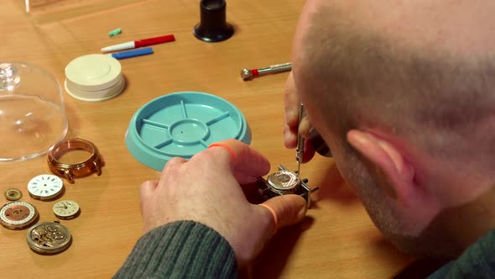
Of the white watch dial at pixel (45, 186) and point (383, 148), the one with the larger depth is the white watch dial at pixel (45, 186).
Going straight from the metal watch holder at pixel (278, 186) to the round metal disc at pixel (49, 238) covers 196 mm.
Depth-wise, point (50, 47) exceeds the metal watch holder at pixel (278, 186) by 182 mm.
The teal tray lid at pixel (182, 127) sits 839 mm from the camera.
